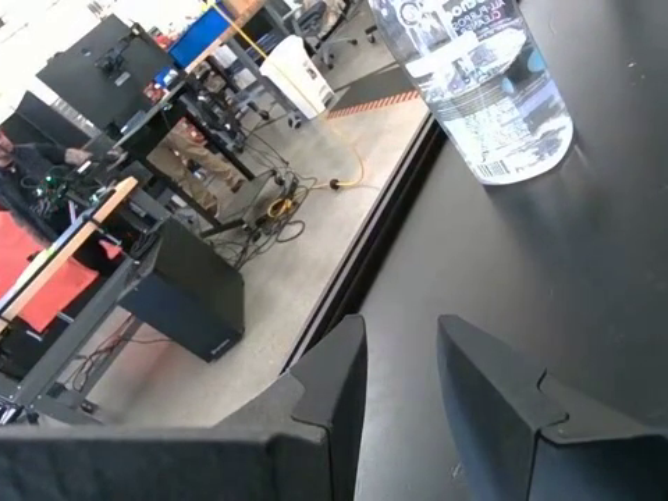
nearest to cam (the spot at <405, 66>|the spot at <231, 292>):
The spot at <405, 66>
the spot at <189, 141> depth beyond the spot at <92, 363>:
0.82 m
the spot at <422, 426> distance from viewpoint:
0.25 m
depth order the spot at <294, 75> vs the spot at <49, 203> - farther:
The spot at <294, 75>
